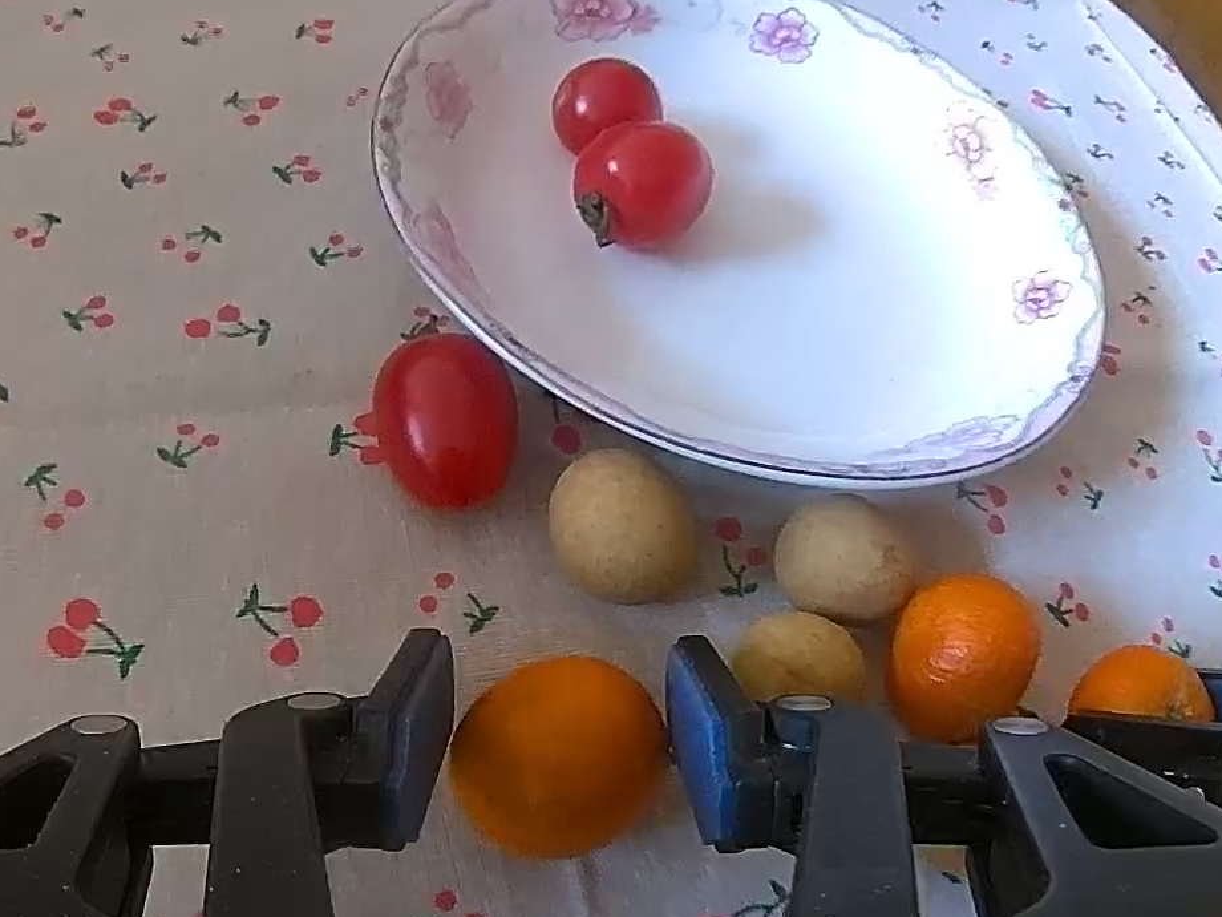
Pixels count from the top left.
(1) If the photo were read like a map with north at the top, which of the orange at (558, 758) or the tomato at (440, 398) would be further north?
[1] the orange
[2] the tomato
Solution: [2]
(2) Suppose you stand behind the camera facing the same way. Which shoulder, left or right, is the white floral plate at (883, 295) closer to?
[1] left
[2] right
Solution: [2]
